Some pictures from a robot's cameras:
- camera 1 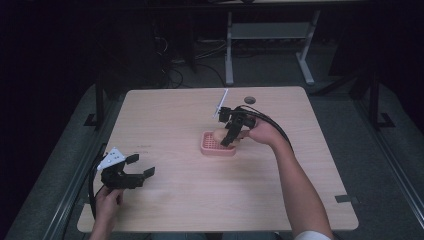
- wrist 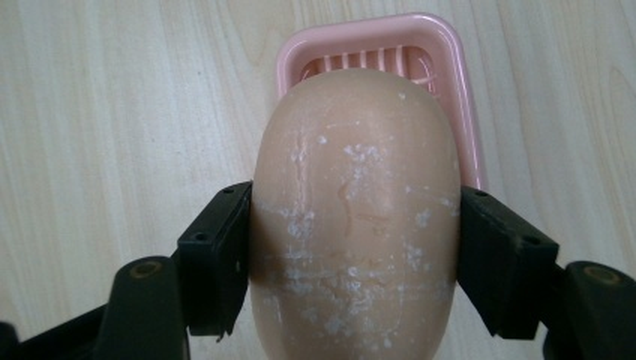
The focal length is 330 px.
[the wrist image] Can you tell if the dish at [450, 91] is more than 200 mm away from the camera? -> No.
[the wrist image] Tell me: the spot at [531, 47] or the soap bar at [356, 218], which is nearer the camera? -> Looking at the spot at [531, 47] and the soap bar at [356, 218], what sits nearer the lens is the soap bar at [356, 218].
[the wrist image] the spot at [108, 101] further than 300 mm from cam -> No.
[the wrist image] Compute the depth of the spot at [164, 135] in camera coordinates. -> Measured from the camera, the spot at [164, 135] is 182 mm away.
